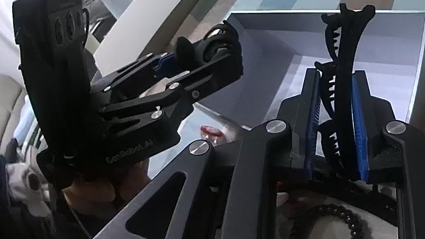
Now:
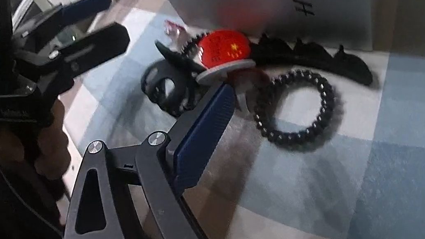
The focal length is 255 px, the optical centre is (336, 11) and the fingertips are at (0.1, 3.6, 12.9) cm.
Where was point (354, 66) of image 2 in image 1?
[385, 208]
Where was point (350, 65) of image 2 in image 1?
[382, 207]
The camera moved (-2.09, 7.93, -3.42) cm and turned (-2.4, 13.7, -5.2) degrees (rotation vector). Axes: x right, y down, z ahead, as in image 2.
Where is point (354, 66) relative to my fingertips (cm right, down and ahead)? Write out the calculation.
In image 1: (385, 208)
Lens distortion: too large to triangulate
Estimated depth ≈ 15.6 cm
Right of the camera = (x − centre x) × depth / focal length = (354 − 336) × 15.6 / 255 = 1.1 cm
Down from the camera = (y − centre y) × depth / focal length = (66 − 11) × 15.6 / 255 = 3.4 cm
From the fingertips = (right, down, depth) − fingertips = (1.1, 3.4, 15.6) − (0.1, 3.6, 12.9) = (1.0, -0.2, 2.7) cm
Would closing now pinch that exact spot? no
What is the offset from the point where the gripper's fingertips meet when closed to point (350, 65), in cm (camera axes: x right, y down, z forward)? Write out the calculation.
In image 1: (382, 207)
Lens distortion: too large to triangulate
Estimated depth ≈ 15.7 cm
Right of the camera = (x − centre x) × depth / focal length = (350 − 336) × 15.7 / 255 = 0.9 cm
Down from the camera = (y − centre y) × depth / focal length = (65 − 11) × 15.7 / 255 = 3.3 cm
From the fingertips = (right, down, depth) − fingertips = (0.9, 3.3, 15.7) − (0.1, 3.6, 12.9) = (0.8, -0.3, 2.8) cm
Would closing now pinch that exact spot? no
